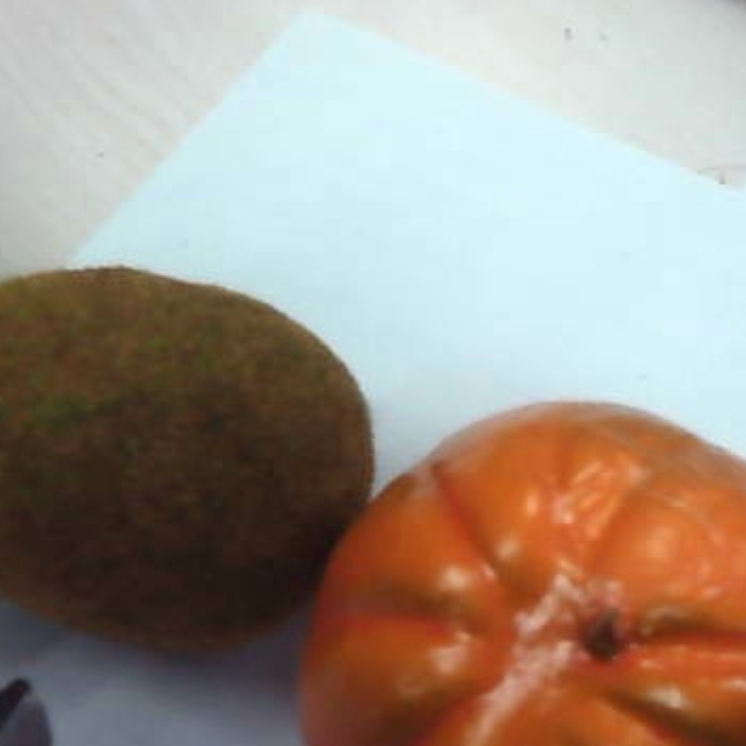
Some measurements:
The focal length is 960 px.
If I nudge the kiwi horizontally to increase its separation from the gripper, does it move right or left?
left
With the camera's leftward direction counted as positive, is the sideways correction the gripper needs to line up with the kiwi positive or negative?
positive
